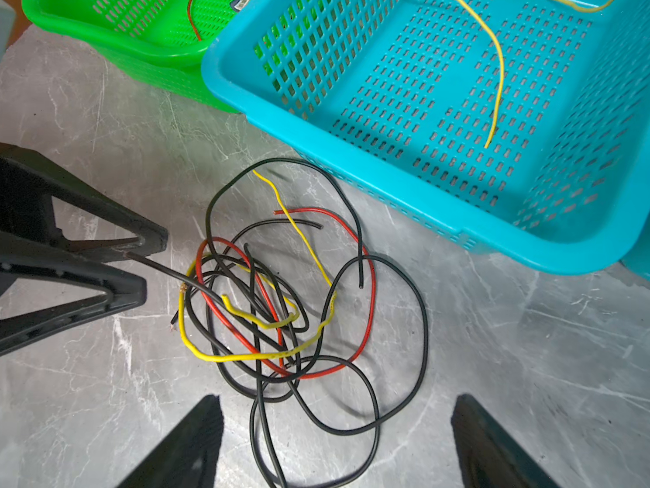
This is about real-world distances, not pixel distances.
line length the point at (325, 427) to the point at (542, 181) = 0.24 m
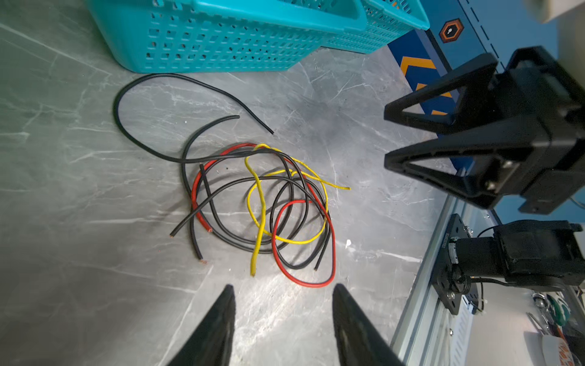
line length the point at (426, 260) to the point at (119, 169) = 0.43 m
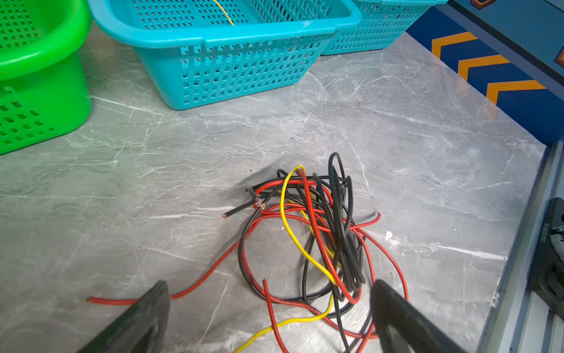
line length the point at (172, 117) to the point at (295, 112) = 0.16 m
